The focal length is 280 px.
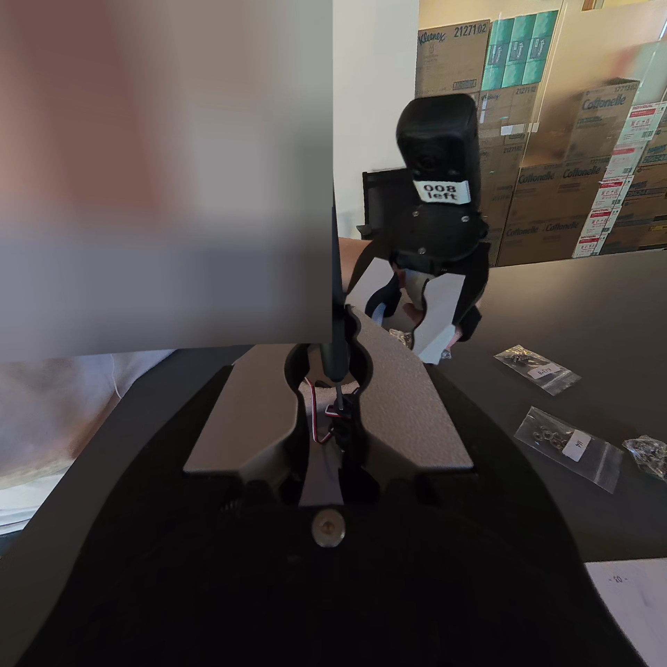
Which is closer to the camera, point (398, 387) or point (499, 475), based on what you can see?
point (499, 475)

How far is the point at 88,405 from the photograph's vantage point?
280 mm

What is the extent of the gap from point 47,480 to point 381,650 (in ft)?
1.177

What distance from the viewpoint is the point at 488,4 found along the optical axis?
158.73 inches

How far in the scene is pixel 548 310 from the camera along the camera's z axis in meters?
0.354

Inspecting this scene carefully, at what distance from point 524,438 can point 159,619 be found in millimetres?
257

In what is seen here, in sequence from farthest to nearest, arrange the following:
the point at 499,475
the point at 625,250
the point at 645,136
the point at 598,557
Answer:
the point at 625,250 > the point at 645,136 > the point at 598,557 > the point at 499,475

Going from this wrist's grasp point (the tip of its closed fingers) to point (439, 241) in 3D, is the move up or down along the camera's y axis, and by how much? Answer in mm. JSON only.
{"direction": "up", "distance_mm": 58}

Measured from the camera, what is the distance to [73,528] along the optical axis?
8.06 inches

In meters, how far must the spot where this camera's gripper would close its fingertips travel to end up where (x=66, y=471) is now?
0.281

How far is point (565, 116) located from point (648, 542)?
292.7 centimetres

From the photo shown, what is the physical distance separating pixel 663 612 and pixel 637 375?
197 millimetres

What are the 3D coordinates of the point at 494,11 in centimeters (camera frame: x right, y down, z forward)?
(234.8, -468.3, 407.1)

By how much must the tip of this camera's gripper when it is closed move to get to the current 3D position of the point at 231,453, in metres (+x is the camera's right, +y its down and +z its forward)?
(-0.023, 0.042, -0.086)

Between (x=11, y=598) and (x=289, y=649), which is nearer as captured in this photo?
(x=289, y=649)

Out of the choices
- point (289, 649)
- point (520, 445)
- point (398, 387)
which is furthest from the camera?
point (520, 445)

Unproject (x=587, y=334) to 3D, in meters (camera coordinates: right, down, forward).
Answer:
(0.283, 0.001, 0.311)

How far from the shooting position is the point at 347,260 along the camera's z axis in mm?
373

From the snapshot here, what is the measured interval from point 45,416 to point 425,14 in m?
6.138

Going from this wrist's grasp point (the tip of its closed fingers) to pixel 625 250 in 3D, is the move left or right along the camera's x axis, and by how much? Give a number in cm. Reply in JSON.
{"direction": "right", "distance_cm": 274.4}

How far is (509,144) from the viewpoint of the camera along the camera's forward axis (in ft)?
6.955

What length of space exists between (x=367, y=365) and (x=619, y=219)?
3.583 meters

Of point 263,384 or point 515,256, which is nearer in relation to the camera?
point 263,384

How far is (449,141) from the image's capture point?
159 mm

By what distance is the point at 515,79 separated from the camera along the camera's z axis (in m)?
1.900

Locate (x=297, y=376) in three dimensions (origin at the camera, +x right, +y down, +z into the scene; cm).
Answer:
(-1.3, 1.6, 10.2)

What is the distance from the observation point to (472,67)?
1863mm
